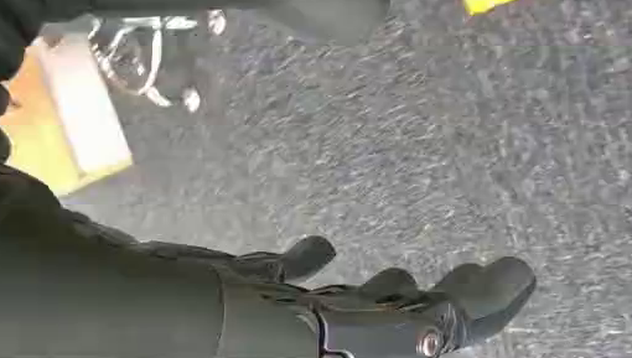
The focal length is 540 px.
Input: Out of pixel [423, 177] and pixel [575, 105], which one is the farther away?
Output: Pixel [423, 177] is farther.
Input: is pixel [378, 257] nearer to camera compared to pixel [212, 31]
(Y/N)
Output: Y
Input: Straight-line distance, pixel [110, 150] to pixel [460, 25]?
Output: Best guess: 1043 millimeters.
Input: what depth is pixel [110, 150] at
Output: I'd estimate 1393 millimeters.
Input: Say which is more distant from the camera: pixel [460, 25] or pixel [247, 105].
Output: The more distant is pixel [247, 105].
